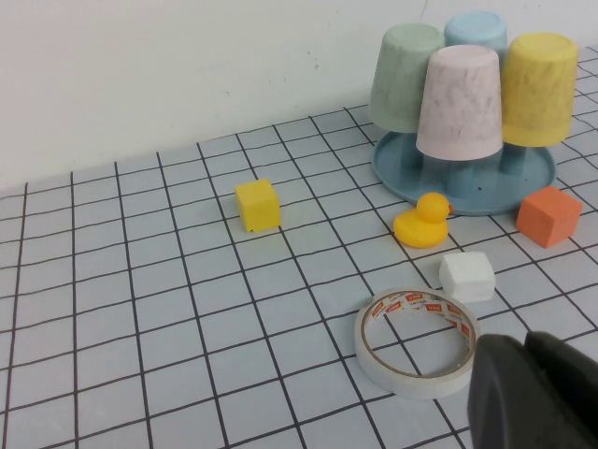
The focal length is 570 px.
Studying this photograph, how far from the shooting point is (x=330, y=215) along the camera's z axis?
565 millimetres

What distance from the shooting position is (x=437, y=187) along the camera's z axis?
1.918 ft

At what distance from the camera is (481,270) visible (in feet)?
1.488

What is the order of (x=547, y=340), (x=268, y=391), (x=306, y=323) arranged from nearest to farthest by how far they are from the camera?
1. (x=547, y=340)
2. (x=268, y=391)
3. (x=306, y=323)

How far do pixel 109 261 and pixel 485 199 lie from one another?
36.7 cm

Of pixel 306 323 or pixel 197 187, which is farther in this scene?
pixel 197 187

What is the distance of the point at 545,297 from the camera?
465 mm

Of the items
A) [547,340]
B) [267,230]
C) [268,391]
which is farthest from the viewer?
[267,230]

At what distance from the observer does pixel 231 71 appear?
659 millimetres

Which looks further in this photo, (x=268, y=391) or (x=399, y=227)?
(x=399, y=227)

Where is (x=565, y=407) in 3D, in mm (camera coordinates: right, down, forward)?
(39, 26, 85)

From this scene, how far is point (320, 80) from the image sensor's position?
2.332ft

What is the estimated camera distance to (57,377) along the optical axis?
425 mm

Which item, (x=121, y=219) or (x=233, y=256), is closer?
(x=233, y=256)

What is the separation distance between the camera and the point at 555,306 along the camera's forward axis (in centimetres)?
45.8

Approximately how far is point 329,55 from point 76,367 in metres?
0.459

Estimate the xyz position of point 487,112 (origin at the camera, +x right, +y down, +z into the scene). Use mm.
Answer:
(162, -103, 497)

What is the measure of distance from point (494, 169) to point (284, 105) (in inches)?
10.47

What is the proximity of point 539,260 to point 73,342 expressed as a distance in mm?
395

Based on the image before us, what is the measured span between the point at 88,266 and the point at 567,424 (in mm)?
499

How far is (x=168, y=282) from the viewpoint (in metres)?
0.500

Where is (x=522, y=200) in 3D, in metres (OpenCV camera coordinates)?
(0.200, -0.027, 0.515)
